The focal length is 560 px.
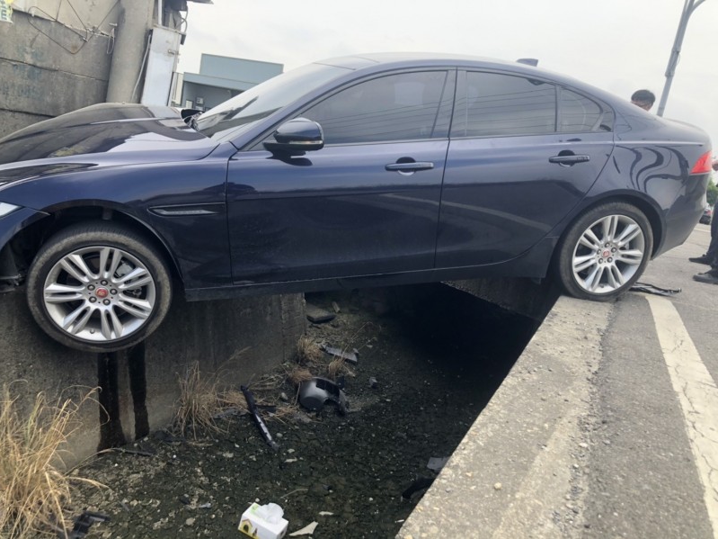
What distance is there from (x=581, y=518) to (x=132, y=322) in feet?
8.19

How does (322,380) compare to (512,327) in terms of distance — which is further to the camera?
(512,327)

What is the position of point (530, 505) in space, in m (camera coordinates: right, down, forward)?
(0.67, 0.92, 2.19)

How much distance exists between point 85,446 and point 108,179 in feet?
6.31

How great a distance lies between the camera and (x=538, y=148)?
12.5ft

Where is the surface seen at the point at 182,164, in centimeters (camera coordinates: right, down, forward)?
(-97, -58, 309)

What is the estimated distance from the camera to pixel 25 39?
7.21 meters

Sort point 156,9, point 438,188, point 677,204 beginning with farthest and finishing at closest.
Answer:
point 156,9, point 677,204, point 438,188

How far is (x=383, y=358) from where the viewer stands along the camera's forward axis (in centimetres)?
592

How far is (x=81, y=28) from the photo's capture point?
804 cm

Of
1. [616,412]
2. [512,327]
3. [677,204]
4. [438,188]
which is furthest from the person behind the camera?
[512,327]

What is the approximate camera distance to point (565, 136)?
12.9ft

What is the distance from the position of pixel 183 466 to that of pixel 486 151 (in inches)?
117

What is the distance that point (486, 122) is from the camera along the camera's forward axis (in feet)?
12.3

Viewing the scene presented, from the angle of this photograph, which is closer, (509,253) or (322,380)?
(509,253)

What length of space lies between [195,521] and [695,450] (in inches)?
108

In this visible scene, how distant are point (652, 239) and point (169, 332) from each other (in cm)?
372

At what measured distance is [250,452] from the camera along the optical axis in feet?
13.4

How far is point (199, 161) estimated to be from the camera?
123 inches

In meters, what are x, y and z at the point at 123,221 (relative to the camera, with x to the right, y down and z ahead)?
(-1.32, -0.27, 3.14)

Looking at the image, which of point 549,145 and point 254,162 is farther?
point 549,145

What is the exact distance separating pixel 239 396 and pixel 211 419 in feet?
1.28

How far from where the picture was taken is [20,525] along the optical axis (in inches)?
119
